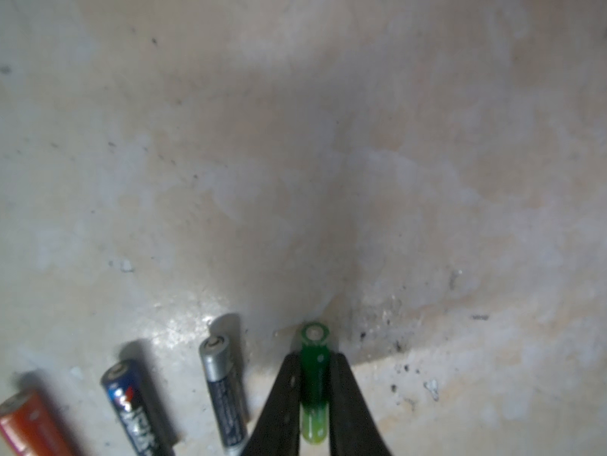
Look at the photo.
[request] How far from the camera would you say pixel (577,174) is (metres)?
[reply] Around 0.087 m.
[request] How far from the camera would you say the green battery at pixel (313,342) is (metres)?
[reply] Around 0.085 m.
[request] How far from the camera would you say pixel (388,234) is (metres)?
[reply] Around 0.086 m.
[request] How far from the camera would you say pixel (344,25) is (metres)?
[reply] Around 0.069 m.
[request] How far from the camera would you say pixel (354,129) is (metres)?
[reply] Around 0.076 m.
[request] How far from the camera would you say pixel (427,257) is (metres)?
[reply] Around 0.090 m.
